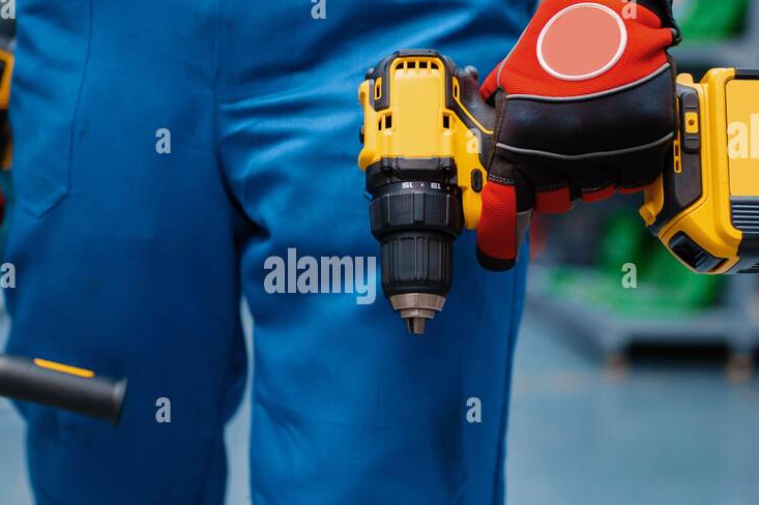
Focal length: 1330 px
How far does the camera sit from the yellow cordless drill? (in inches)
It's about 25.2 inches away.

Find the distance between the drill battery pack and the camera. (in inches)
Approximately 24.8 inches.

